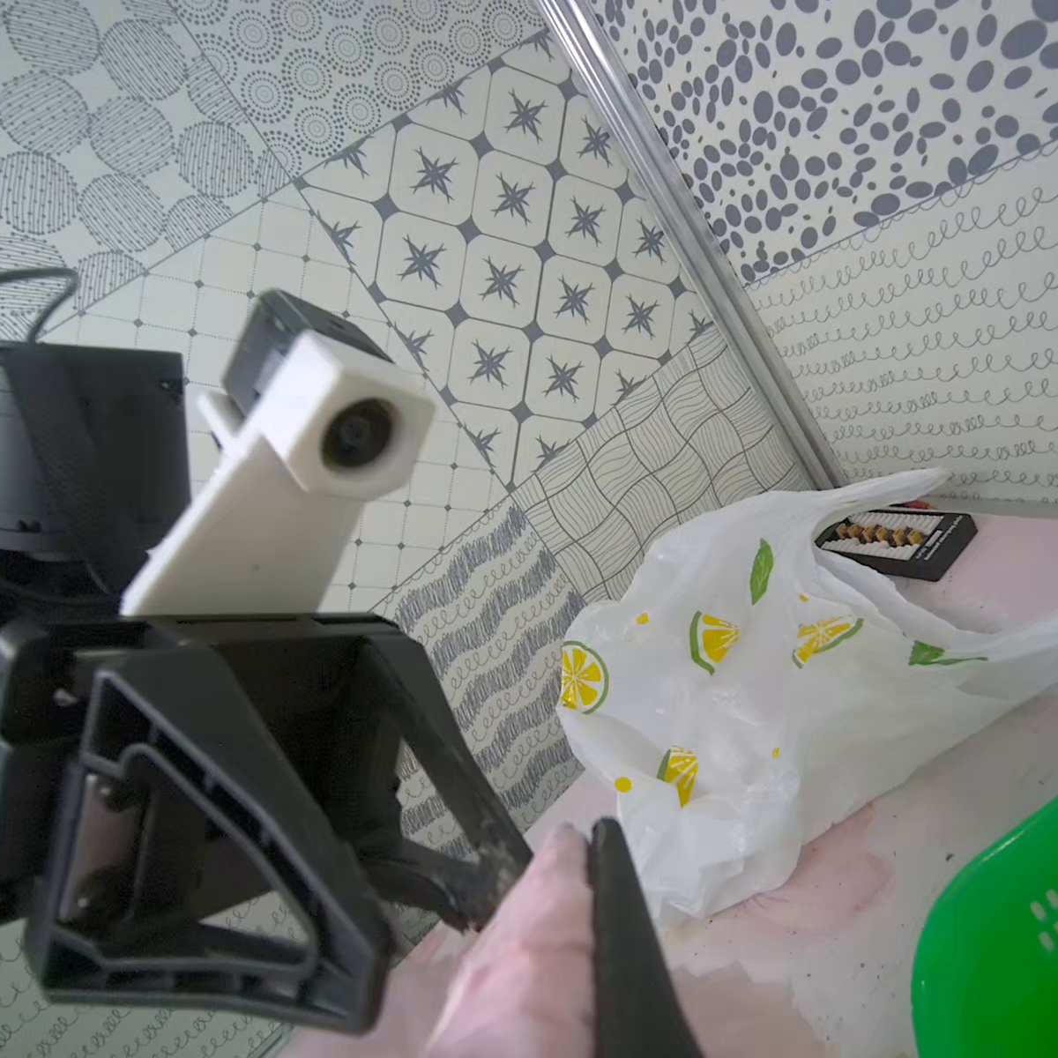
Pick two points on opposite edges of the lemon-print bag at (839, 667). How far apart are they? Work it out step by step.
Real size: about 26.2 cm
Edges: (725, 508), (913, 770)
Size in pixels = sqrt((913 - 725)^2 + (770 - 508)^2) = 322 px
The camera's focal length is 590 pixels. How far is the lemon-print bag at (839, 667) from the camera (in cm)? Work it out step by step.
Distance = focal length * real size / size in pixels = 590 * 26.2 / 322 = 48.0 cm
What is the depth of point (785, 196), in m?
0.554
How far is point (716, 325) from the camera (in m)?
0.701
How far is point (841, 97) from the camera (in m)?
0.456
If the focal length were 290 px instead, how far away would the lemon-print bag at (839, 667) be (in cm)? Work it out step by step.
Distance = focal length * real size / size in pixels = 290 * 26.2 / 322 = 23.6 cm
